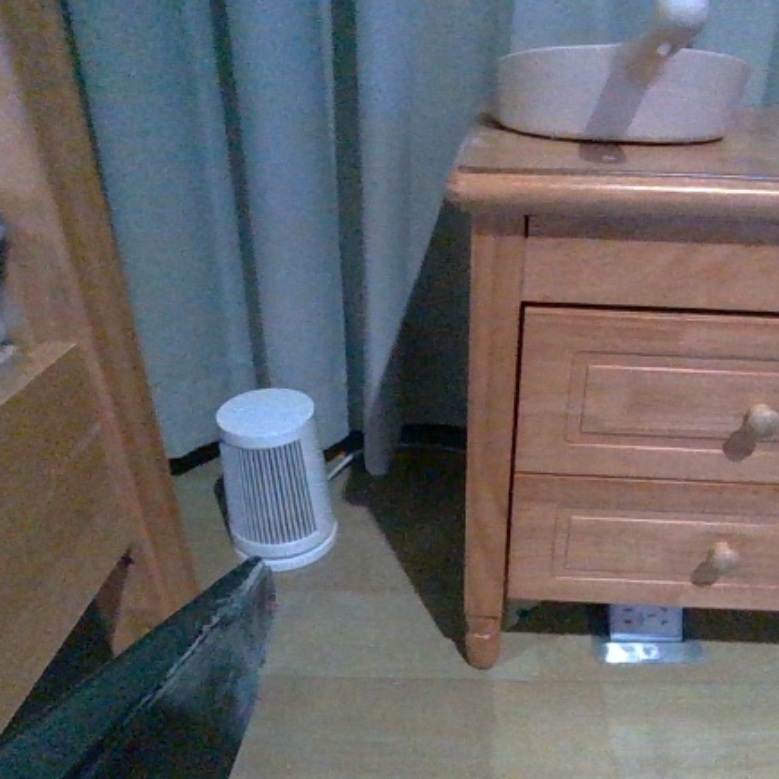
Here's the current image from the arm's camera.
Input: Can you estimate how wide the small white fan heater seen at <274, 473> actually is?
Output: About 121 mm
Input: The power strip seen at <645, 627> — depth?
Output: About 766 mm
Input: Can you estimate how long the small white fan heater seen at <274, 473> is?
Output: About 223 mm
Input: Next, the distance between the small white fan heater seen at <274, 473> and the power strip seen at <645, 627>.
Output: About 450 mm
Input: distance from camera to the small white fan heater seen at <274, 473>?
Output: About 825 mm
